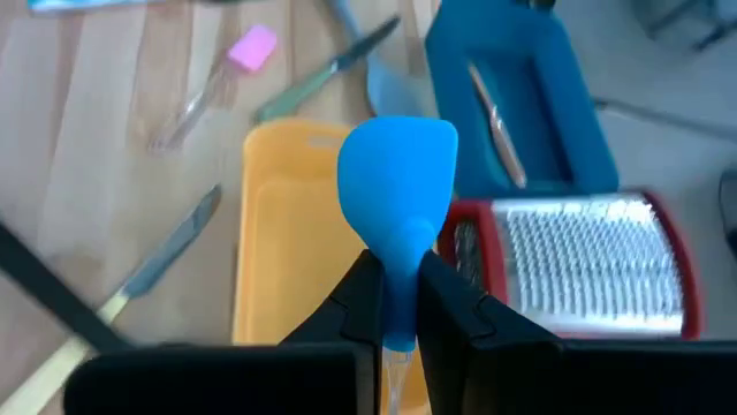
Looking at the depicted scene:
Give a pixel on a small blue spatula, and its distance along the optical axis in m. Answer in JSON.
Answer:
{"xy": [396, 188], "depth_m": 0.093}

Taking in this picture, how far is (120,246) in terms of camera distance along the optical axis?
0.277m

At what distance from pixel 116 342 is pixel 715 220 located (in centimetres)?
286.1

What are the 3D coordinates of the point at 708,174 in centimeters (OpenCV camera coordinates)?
(209.1, -18.3, 226.6)

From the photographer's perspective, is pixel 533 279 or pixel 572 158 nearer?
pixel 533 279

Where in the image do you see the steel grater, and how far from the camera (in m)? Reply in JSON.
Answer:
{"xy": [587, 259], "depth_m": 0.314}

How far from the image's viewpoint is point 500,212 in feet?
1.040

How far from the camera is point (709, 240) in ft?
6.696

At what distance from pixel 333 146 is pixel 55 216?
8.21 inches

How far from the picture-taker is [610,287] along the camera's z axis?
310mm

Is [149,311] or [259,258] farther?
[259,258]

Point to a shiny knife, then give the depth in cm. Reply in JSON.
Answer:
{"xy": [495, 113], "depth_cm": 47.1}

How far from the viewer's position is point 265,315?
11.63 inches

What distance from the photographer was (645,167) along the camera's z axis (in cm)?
206.3

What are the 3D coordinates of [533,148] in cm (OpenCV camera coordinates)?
(21.7, -7.3, 48.4)

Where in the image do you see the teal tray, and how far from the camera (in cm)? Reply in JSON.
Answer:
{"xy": [521, 98], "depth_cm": 51.1}

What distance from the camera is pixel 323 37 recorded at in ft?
1.383

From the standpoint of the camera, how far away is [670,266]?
0.323 metres

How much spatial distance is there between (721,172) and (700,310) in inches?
110.63

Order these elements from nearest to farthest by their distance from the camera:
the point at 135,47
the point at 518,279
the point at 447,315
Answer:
1. the point at 447,315
2. the point at 518,279
3. the point at 135,47

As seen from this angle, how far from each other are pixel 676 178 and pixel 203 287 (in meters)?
2.670
